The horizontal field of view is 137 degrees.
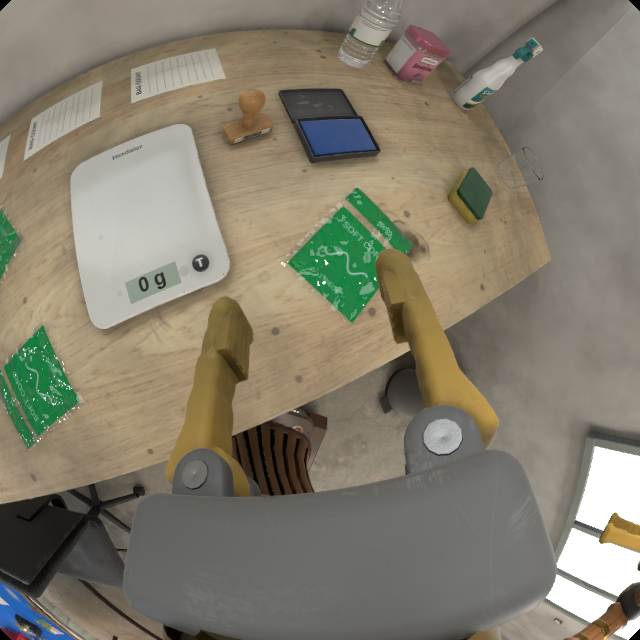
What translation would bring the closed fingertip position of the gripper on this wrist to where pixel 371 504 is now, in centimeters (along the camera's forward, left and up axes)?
(-9.9, -1.4, -4.1)

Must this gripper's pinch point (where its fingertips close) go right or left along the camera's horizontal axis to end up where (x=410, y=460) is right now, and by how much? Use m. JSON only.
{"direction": "right", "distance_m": 0.025}

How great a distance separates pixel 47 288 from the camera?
0.201 metres

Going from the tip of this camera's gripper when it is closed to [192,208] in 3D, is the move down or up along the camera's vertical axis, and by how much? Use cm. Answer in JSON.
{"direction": "up", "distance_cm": 10.8}

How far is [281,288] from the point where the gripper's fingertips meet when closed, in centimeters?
16.5

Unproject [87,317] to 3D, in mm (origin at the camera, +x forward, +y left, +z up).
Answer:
(222, 261, 3)

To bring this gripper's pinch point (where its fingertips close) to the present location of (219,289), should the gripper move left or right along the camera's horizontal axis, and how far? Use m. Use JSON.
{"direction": "left", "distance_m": 0.103}

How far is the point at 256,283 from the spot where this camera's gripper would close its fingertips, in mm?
166

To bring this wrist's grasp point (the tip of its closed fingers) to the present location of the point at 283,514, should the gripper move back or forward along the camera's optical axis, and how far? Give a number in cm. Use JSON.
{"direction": "back", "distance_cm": 9.8}

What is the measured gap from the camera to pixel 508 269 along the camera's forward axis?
0.431m

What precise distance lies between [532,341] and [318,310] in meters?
0.874

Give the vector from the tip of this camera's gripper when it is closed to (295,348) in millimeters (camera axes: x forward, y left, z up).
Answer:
(162, 22, -43)

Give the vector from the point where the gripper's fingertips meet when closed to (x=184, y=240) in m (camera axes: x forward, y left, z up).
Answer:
(0.110, 0.135, 0.071)

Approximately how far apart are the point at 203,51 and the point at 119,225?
1.156 ft

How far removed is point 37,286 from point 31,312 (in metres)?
0.033

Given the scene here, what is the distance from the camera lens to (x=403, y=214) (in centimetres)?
35.0

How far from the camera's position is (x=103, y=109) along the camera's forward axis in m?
0.212

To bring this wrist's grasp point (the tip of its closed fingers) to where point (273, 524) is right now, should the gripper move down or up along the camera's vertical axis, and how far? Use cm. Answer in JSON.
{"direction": "down", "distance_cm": 4.6}

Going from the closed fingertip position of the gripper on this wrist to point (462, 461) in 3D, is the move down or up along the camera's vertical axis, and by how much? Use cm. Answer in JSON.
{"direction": "down", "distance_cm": 3.6}

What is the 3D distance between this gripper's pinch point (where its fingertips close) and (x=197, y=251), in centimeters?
17.6
